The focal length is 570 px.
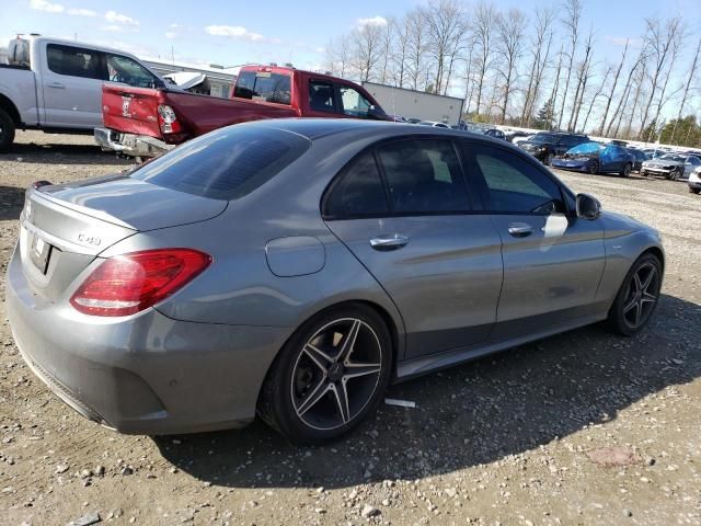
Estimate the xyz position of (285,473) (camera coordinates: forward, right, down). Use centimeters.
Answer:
(265, -30, 99)

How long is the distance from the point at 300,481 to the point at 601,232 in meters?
2.85

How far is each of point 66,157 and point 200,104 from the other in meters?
4.87

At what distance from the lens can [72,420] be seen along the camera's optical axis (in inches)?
114

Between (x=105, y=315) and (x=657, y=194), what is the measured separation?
19.8 m

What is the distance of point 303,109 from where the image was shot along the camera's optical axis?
29.6ft

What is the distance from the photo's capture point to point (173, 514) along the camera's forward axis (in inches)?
92.3

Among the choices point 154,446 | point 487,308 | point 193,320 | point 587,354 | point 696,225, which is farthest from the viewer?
point 696,225

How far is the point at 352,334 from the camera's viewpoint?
281 cm

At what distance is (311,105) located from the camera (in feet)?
30.0

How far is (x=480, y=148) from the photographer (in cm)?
355

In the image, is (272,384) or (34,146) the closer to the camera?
(272,384)

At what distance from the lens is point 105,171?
389 inches

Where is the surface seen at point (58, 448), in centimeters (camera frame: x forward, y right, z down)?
(269, -138, 88)

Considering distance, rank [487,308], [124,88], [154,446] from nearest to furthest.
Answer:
[154,446] → [487,308] → [124,88]

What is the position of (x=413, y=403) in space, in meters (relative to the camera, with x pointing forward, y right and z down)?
(3.34, 0.37, 0.83)

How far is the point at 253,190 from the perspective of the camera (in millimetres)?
2607

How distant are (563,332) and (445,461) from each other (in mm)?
2004

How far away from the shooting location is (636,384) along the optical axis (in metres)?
3.91

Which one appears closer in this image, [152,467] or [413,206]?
[152,467]

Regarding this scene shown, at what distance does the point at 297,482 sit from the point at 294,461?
0.48 feet

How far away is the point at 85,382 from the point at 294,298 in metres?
0.89

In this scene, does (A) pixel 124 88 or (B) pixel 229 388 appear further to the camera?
(A) pixel 124 88
